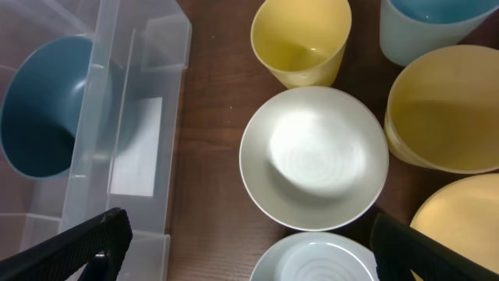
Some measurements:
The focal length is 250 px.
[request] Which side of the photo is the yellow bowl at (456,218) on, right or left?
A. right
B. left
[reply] A
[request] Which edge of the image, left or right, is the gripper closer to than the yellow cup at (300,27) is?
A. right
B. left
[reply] B
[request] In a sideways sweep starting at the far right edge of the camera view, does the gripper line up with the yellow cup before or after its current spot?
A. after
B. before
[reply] B
